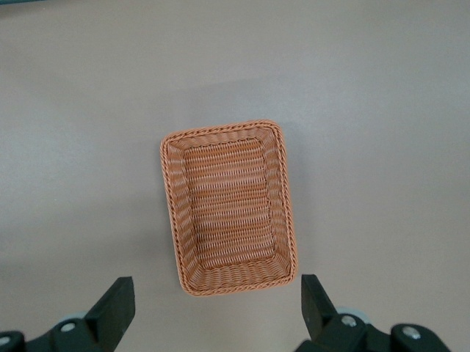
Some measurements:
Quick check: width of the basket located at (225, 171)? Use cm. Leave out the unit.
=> 24.4
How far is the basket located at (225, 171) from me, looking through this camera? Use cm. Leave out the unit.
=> 61.6
